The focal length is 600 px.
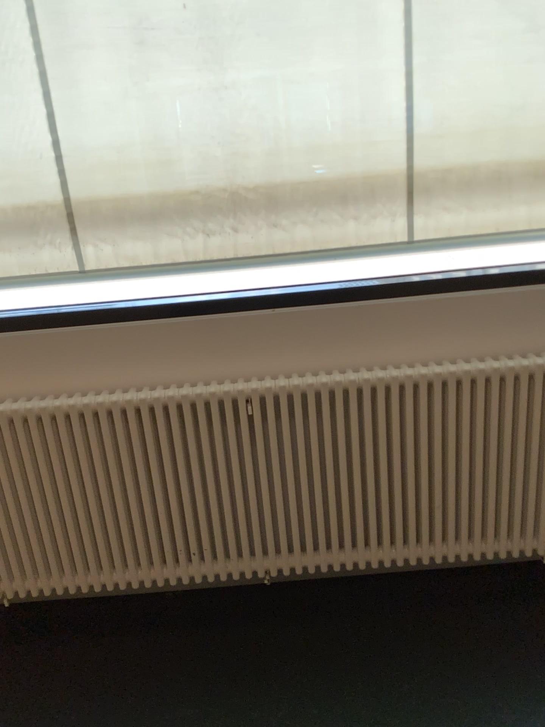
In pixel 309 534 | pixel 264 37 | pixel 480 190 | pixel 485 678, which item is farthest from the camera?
pixel 480 190

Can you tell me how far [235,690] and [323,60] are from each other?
202 centimetres

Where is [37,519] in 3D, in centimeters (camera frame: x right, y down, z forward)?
(-82, 57, 210)

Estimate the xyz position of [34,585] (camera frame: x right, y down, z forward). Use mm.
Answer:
(-864, 836, 2188)

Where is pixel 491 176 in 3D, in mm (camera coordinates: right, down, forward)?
(1611, -1315, 4402)

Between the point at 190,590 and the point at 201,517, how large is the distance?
0.35 m

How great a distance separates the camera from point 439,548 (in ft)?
6.95

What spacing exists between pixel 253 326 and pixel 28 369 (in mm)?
769

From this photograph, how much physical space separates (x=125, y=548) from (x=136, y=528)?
0.10 metres

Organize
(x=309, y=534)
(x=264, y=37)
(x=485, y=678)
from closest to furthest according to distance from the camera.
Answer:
1. (x=485, y=678)
2. (x=264, y=37)
3. (x=309, y=534)

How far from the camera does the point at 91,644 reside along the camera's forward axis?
2.06m

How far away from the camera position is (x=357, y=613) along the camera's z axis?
2102 mm

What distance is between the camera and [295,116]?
2.00 meters

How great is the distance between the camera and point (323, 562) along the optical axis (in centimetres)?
214

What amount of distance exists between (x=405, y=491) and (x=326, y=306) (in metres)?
0.69

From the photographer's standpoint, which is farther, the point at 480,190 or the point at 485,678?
the point at 480,190

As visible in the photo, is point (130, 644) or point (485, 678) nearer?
point (485, 678)

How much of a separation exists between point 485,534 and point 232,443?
0.94 m

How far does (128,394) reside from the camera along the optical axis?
194 cm

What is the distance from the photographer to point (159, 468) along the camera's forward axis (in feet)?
6.76

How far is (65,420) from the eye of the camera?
6.50 ft

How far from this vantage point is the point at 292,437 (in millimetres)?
2061

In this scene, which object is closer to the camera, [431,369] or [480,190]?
[431,369]
